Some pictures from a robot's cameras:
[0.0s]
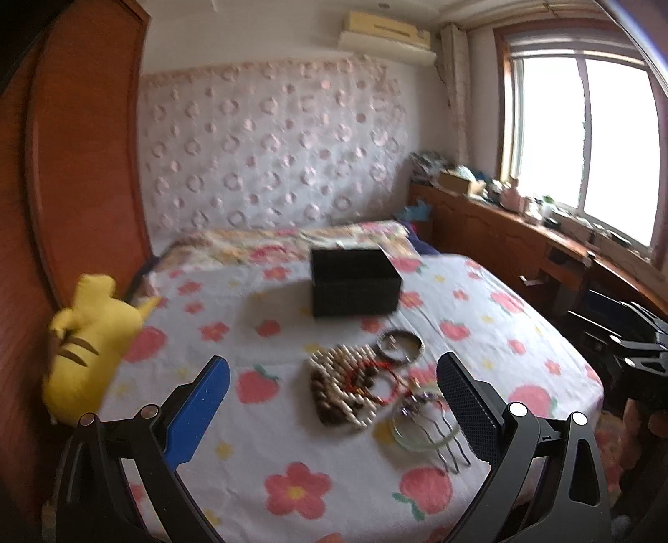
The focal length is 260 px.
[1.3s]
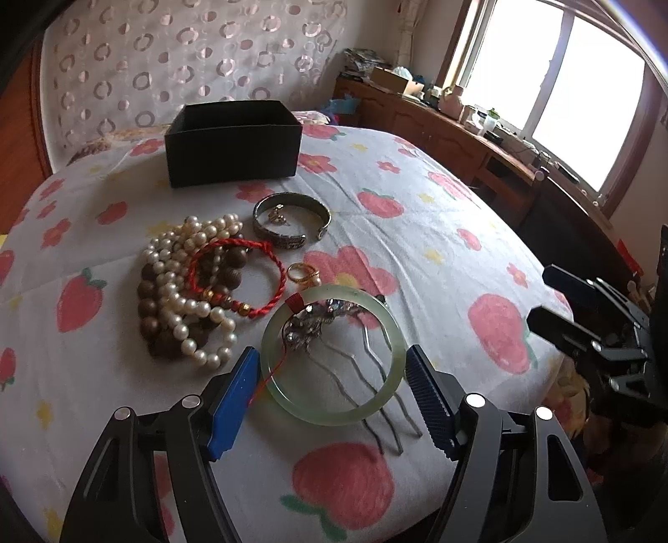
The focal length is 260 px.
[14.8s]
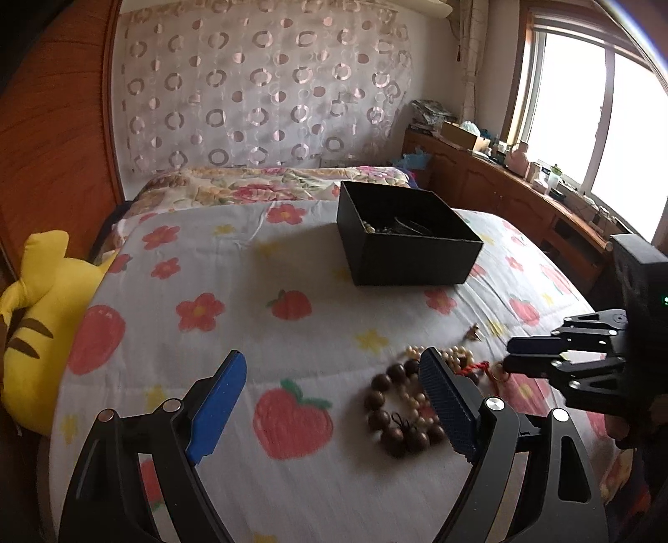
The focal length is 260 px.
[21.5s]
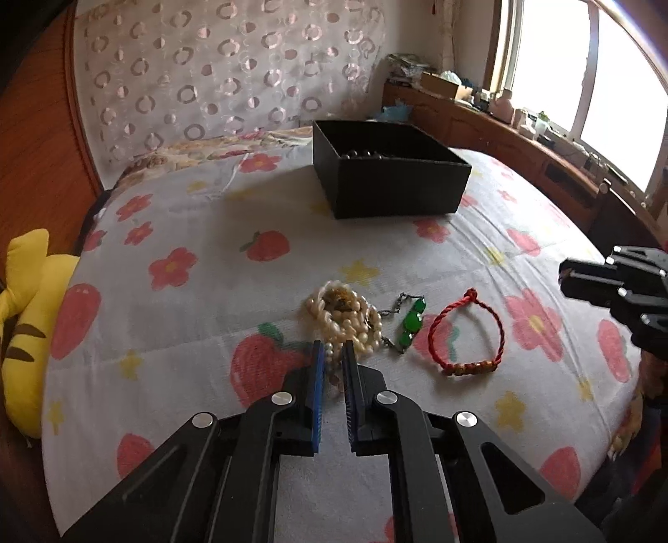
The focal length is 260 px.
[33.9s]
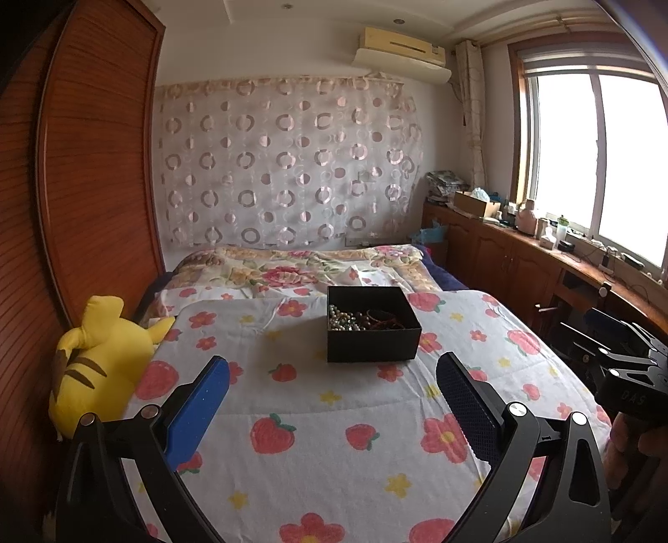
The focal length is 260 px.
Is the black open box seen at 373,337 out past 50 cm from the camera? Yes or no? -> no
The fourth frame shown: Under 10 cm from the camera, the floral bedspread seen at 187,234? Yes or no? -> no
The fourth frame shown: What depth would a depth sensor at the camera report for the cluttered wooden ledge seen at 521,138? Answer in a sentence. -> It's roughly 92.0 cm from the lens.
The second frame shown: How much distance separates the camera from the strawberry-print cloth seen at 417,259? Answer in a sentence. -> Its depth is about 20.5 cm.
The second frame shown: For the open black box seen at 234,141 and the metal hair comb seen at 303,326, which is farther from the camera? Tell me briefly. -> The open black box.
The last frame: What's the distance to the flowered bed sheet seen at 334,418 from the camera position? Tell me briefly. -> About 26.3 cm from the camera.
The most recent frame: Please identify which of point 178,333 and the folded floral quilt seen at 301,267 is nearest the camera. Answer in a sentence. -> Point 178,333 is the nearer one.
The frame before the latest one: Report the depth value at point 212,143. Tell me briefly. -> 102.7 cm or so.
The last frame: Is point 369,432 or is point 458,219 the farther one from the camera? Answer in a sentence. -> Point 458,219 is farther.
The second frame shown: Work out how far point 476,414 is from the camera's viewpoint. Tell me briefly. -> Looks like 6.4 cm.
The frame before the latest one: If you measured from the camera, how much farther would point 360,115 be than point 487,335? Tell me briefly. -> About 170.3 cm further away.
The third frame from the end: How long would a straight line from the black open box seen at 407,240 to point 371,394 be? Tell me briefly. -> Close to 12.7 cm.
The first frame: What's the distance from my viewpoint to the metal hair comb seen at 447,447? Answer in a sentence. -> It's roughly 19.0 cm from the lens.
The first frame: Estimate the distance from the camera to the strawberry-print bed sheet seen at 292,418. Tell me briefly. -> 22.4 cm from the camera.
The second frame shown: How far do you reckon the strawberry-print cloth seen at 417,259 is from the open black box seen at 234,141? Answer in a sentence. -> I'd say 18.9 cm.
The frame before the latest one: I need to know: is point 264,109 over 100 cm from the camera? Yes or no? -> yes
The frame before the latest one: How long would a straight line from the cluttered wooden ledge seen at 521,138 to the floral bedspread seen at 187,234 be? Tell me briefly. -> 152.5 cm
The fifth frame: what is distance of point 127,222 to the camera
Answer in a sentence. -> I'd estimate 80.0 cm.
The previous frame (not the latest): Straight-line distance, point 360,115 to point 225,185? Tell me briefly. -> 211.0 cm
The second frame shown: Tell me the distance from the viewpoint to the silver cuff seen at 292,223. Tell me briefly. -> Estimated at 19.9 cm.
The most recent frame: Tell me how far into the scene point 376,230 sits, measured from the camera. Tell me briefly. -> Estimated at 228.6 cm.
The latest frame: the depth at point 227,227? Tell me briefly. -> Looks like 201.7 cm.
